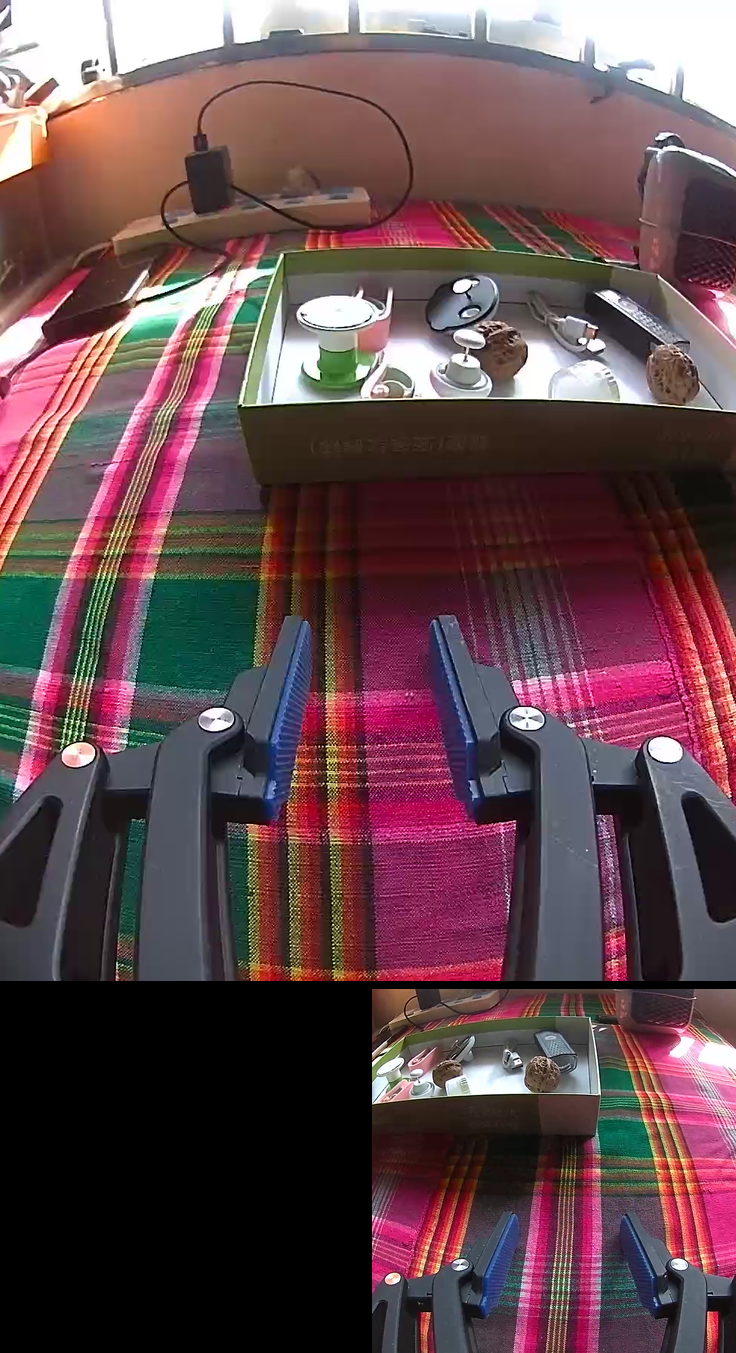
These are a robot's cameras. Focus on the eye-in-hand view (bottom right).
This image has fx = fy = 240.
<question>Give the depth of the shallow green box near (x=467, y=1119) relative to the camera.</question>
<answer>15.8 cm.</answer>
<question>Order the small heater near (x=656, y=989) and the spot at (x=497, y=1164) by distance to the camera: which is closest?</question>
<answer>The spot at (x=497, y=1164) sits closer.</answer>
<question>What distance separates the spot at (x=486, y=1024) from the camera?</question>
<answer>About 22.8 cm.</answer>
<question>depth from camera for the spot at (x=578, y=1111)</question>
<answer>14.7 cm from the camera.</answer>
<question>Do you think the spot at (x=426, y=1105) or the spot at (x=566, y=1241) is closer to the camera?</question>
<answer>Closer: the spot at (x=566, y=1241)</answer>
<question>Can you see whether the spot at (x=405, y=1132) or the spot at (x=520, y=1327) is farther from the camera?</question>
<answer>The spot at (x=405, y=1132) is deeper.</answer>
